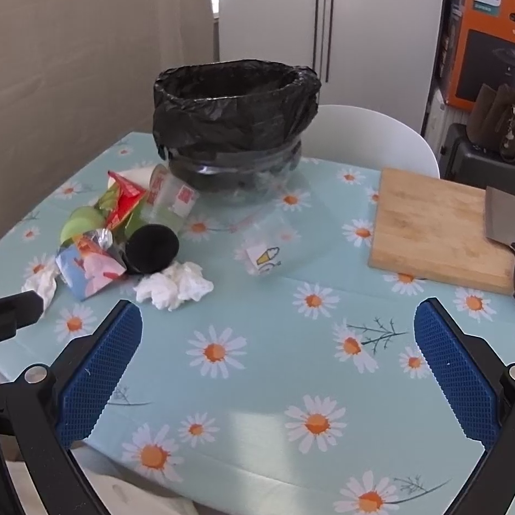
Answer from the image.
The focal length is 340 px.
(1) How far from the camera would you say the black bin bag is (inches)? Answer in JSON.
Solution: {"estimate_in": 16.8}
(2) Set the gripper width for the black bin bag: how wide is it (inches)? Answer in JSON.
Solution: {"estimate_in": 8.8}
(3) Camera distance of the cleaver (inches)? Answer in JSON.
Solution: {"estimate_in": 19.1}
